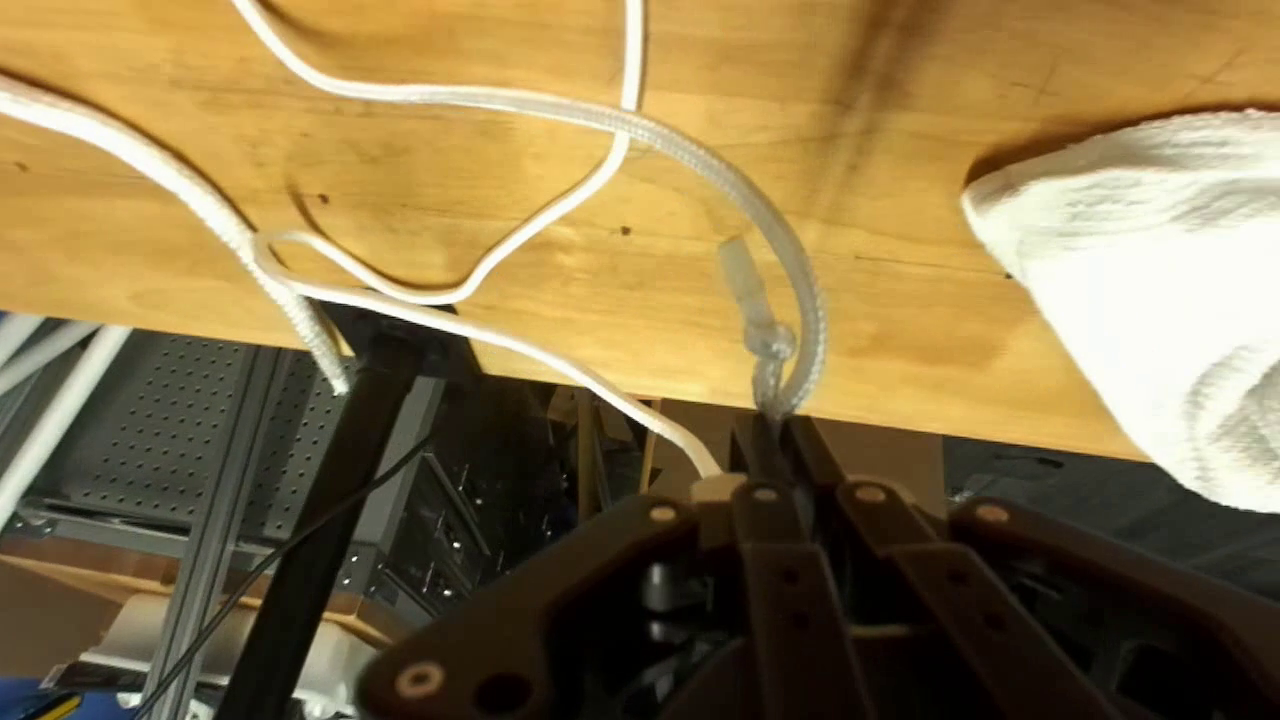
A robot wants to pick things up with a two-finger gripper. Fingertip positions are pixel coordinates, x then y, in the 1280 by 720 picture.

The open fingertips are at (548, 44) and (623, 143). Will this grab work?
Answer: Yes

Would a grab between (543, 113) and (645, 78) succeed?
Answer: No

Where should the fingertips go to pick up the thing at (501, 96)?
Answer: [[565, 45], [631, 149]]

